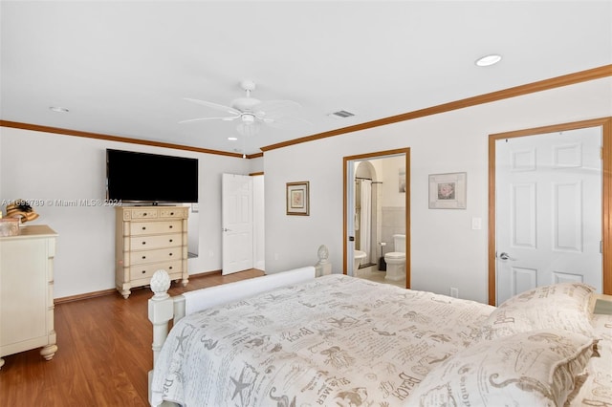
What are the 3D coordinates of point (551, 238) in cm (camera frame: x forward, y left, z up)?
(253, -212, -30)

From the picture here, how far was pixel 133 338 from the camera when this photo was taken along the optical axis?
10.0 ft

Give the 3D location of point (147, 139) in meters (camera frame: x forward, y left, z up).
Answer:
(4.77, 2.58, 1.05)

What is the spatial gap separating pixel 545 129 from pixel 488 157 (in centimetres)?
48

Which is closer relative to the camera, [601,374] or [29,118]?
[601,374]

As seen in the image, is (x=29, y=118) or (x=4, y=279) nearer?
(x=4, y=279)

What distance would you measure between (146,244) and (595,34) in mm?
5344

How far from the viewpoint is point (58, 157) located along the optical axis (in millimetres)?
4148

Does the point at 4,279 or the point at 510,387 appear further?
the point at 4,279

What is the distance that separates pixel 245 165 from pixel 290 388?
551 cm

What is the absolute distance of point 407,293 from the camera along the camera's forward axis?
228 cm

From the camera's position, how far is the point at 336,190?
168 inches

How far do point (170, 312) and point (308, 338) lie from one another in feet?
3.19

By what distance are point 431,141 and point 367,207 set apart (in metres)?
2.54

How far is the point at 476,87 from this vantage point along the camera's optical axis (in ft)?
8.64

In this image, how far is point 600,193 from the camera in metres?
2.30

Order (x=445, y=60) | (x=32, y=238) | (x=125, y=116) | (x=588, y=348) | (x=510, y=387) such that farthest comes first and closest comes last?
(x=125, y=116), (x=32, y=238), (x=445, y=60), (x=588, y=348), (x=510, y=387)

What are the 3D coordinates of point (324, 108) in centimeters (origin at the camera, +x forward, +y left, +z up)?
(322, -21, 105)

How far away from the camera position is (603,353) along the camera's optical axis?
1165mm

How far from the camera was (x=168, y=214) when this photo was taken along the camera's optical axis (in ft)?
15.8

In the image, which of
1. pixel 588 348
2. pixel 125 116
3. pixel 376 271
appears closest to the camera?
pixel 588 348

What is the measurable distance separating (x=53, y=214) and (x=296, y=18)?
4.45 m

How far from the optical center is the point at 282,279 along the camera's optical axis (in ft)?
8.46
